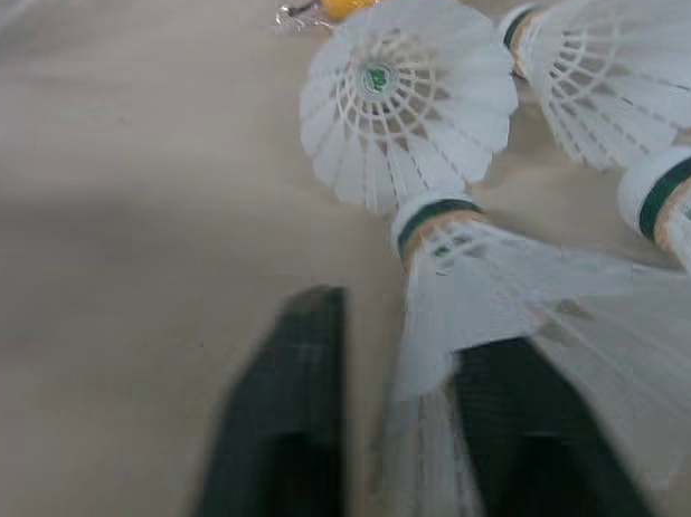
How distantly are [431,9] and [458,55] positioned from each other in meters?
0.017

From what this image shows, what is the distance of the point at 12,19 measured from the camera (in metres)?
0.333

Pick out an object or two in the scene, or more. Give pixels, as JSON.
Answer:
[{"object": "tan table", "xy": [124, 212]}]

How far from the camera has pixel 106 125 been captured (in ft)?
0.709

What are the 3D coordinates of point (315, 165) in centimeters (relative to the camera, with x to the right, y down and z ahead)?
(-1.0, -3.1, 14.7)

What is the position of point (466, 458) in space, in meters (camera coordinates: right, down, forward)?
(0.018, 0.030, 0.065)

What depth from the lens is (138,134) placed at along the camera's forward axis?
205mm

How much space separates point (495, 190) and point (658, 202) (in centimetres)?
4.8

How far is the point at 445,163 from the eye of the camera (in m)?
0.146

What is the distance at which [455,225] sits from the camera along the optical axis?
0.376 feet

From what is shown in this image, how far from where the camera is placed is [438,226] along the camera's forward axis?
115 mm

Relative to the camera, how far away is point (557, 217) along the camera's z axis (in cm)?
13.6

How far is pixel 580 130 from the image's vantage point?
0.479 ft

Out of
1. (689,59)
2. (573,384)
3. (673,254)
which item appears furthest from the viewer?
(689,59)

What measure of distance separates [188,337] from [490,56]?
127 mm

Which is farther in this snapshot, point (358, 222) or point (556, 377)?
point (358, 222)

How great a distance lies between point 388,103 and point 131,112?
14.4 cm

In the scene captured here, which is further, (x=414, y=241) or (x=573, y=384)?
(x=414, y=241)
